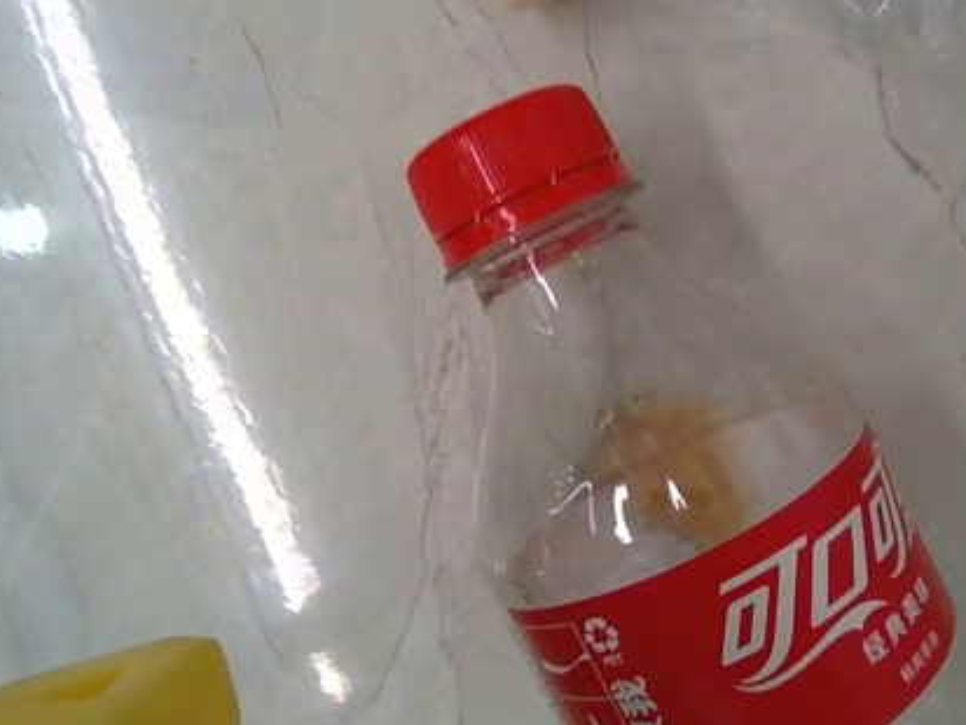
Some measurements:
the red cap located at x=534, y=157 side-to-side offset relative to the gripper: 12 mm to the left
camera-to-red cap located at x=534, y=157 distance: 124 mm
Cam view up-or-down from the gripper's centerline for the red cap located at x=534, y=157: up
